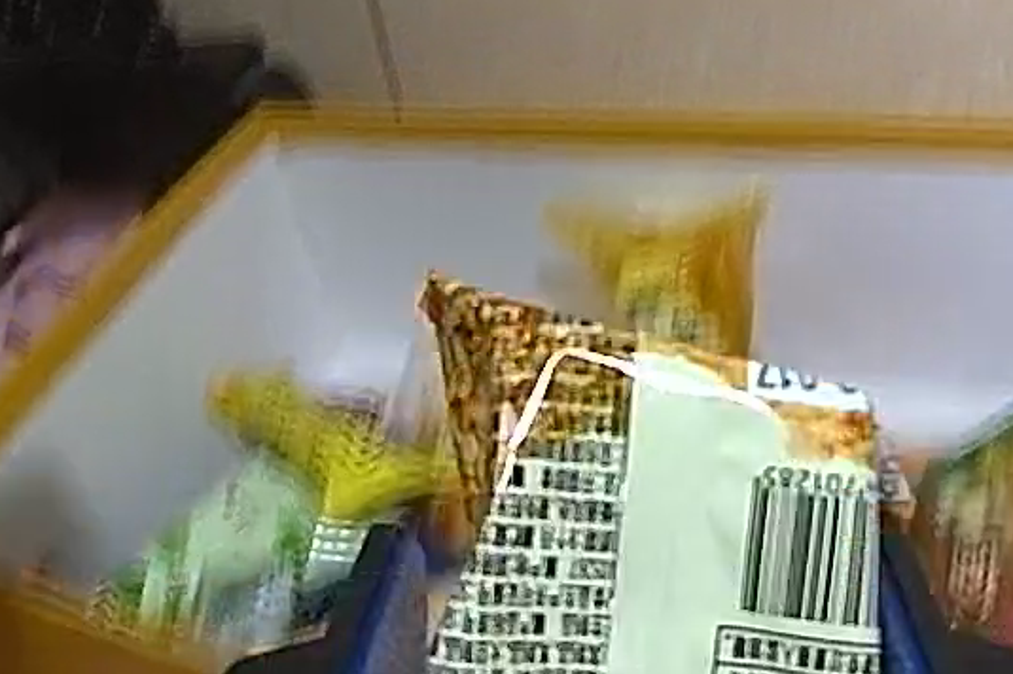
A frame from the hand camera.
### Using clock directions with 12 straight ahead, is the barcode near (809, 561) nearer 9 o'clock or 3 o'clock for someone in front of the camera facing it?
9 o'clock

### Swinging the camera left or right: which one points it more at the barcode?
Right

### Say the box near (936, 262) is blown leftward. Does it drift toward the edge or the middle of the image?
The middle

